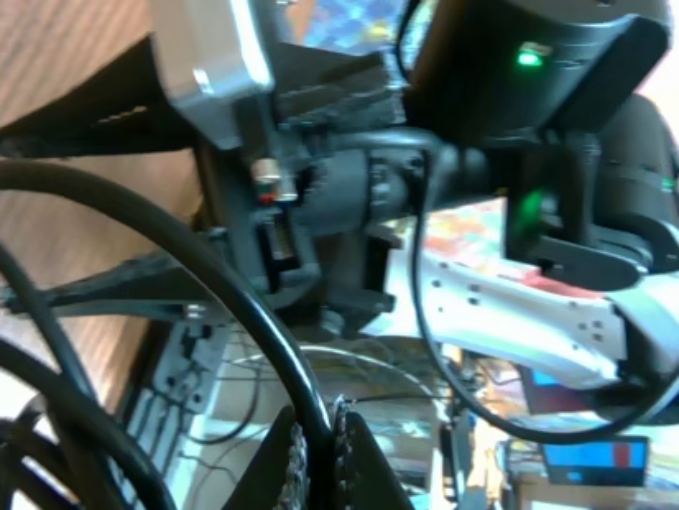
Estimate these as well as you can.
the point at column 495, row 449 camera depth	1.89 m
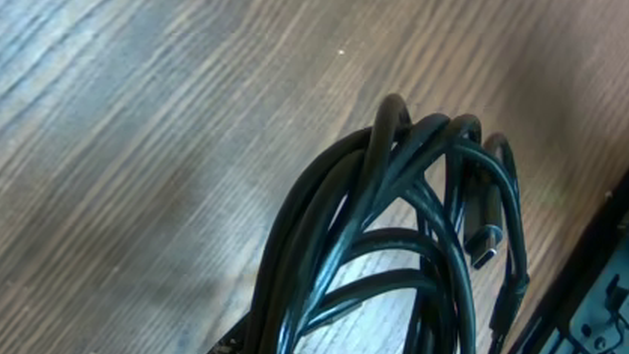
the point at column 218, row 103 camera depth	0.24 m
